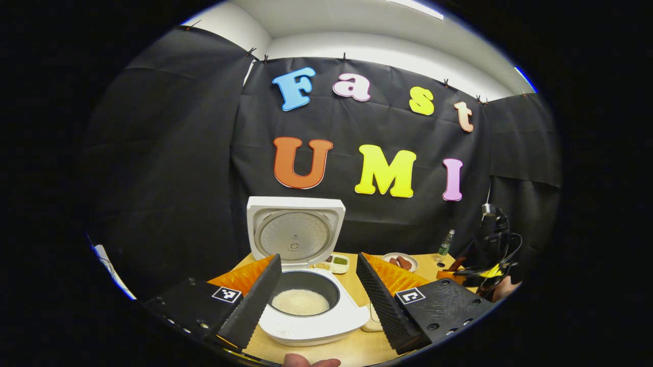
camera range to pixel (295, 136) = 79.6cm
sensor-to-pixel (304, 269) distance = 41.8cm
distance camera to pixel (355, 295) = 44.3cm
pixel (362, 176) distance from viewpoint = 81.5cm
